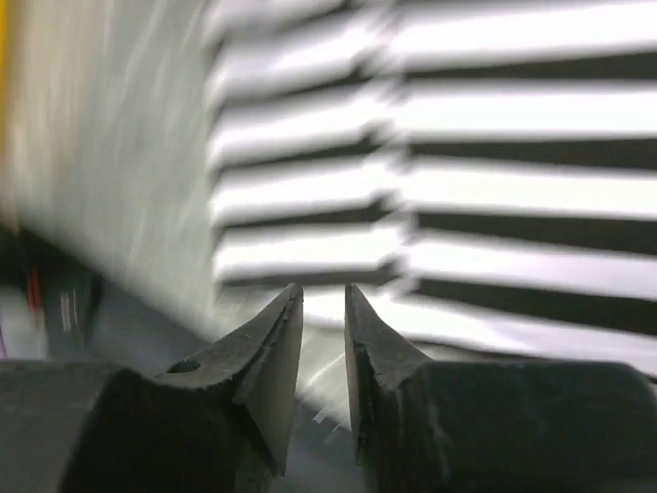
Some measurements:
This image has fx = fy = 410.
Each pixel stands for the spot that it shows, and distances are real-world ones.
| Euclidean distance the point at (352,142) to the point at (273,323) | 15.2 cm |
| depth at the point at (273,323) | 10.6 cm |
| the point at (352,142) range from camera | 23.3 cm |
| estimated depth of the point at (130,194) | 30.9 cm |
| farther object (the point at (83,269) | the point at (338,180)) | The point at (83,269) |
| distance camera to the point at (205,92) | 26.8 cm |
